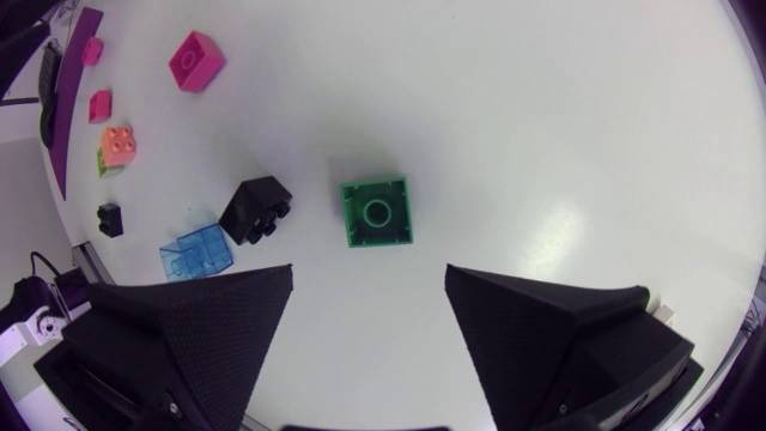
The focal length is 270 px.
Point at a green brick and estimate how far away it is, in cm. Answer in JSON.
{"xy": [374, 198], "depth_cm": 13.8}
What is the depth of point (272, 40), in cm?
14.3
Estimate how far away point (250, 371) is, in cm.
7.5
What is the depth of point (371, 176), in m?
0.148
